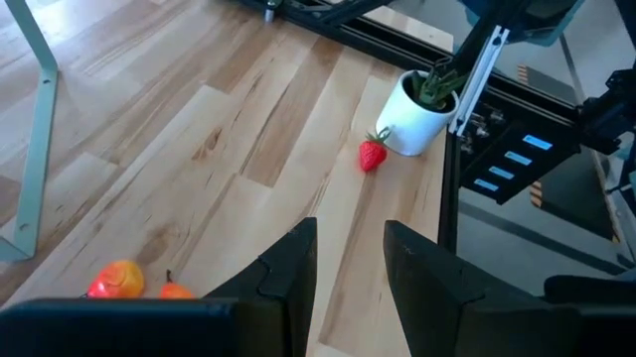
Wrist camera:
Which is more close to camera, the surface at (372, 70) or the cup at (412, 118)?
The cup at (412, 118), it seems.
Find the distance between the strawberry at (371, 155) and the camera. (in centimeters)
36.3 centimeters or so.
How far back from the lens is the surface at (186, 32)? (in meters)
Depth: 0.436 meters.
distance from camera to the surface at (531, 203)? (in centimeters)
It's 171.1 centimeters away.
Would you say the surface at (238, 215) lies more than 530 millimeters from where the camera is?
No
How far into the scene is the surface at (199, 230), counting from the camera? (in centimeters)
Maybe 28.7 centimeters.
